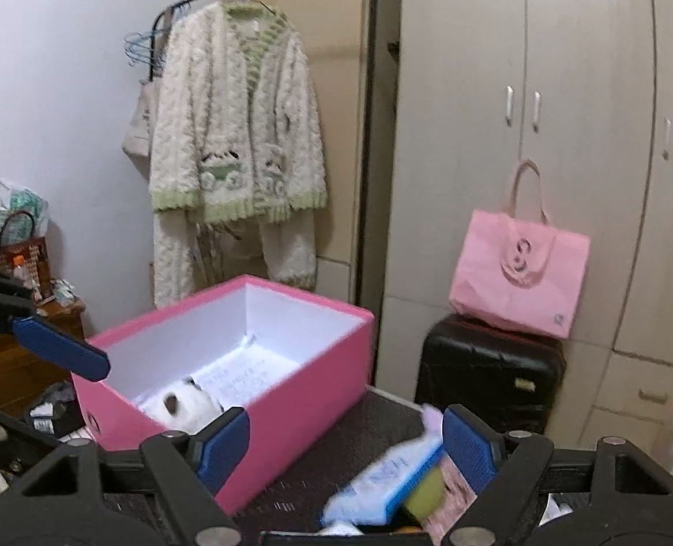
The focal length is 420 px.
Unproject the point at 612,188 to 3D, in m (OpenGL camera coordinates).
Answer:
(0.691, 0.232, -0.915)

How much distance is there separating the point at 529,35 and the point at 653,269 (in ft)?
2.256

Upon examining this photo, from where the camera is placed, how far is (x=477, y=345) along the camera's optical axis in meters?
0.987

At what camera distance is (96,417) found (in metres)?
0.365

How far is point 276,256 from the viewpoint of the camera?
147.1cm

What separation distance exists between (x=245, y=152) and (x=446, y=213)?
579mm

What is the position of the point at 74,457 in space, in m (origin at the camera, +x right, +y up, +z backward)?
(-0.057, -0.038, -0.073)

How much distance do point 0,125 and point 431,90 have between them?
137.1 centimetres

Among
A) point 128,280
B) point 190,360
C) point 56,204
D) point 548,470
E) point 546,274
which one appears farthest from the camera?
point 128,280

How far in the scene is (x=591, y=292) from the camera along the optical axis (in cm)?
99.8

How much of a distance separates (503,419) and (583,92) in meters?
0.854

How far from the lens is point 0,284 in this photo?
0.585 feet

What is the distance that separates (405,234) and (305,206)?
320 millimetres

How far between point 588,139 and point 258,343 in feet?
3.026

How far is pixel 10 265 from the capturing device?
1.055 m

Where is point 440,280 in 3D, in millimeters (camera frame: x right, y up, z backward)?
(297, -18, -1207)

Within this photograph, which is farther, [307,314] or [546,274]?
[546,274]

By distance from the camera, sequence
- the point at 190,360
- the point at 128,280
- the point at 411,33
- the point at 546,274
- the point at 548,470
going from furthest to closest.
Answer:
1. the point at 128,280
2. the point at 411,33
3. the point at 546,274
4. the point at 190,360
5. the point at 548,470

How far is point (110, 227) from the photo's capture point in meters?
1.514

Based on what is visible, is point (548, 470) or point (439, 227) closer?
point (548, 470)

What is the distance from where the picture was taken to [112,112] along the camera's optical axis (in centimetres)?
139.1

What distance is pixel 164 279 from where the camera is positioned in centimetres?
115.2

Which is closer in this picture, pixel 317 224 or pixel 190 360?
pixel 190 360
